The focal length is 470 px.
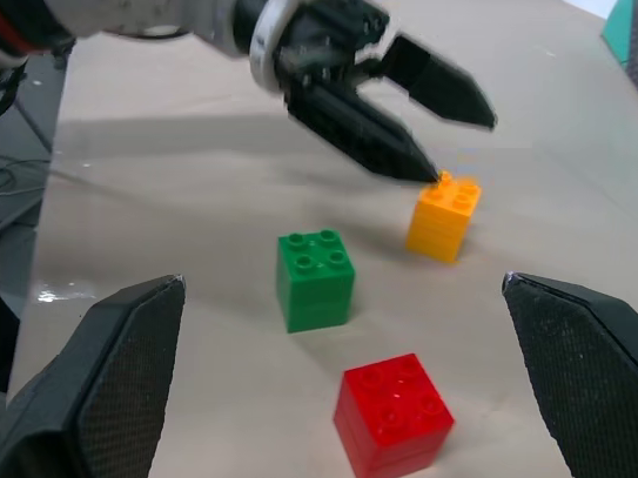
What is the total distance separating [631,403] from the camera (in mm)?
65

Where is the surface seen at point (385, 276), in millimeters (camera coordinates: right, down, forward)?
(36, 20, 256)

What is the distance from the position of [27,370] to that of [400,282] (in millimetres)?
181

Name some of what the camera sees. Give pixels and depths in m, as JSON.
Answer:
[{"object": "green cube", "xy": [316, 278], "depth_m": 0.205}]

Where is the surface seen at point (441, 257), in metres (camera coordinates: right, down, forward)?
(0.069, 0.011, 0.268)

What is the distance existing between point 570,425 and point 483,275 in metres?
0.188

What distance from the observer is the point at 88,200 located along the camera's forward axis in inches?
11.22

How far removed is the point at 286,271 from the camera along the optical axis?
0.693 ft

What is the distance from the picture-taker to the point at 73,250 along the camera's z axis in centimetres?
25.2

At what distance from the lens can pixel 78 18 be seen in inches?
9.15

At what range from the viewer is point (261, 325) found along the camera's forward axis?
223 mm

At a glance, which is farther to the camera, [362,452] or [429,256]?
[429,256]

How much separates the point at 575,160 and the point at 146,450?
382 millimetres

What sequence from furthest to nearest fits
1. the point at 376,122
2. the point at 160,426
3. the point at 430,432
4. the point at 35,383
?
the point at 376,122 → the point at 430,432 → the point at 160,426 → the point at 35,383

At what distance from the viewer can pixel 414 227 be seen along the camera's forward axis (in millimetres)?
264

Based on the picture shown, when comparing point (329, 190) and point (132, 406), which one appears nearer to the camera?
point (132, 406)

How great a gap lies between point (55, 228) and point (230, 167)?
11.7cm

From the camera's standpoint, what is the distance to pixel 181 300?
0.097 metres
